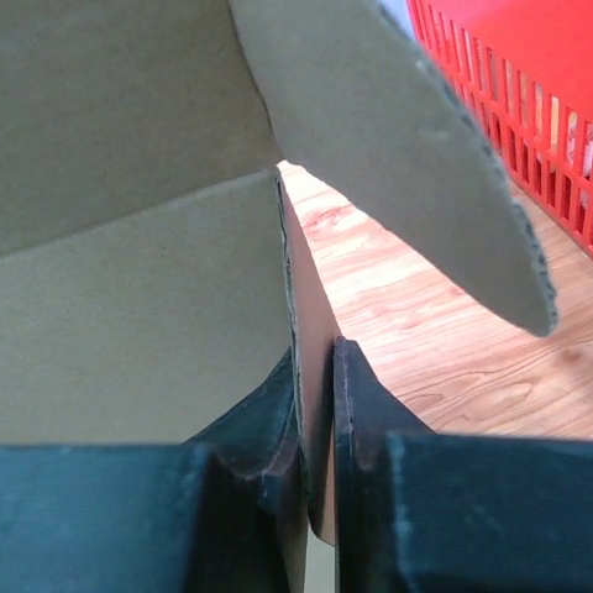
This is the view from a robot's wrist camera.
### fingertips to the paper box at pixel column 47, row 141, forward component along the tool axis only?
Options: 0.038 meters | 0.059 meters
0.038 meters

### Is the paper box at pixel column 47, row 141 sitting left or right of the fingertips?
Options: right | left
left

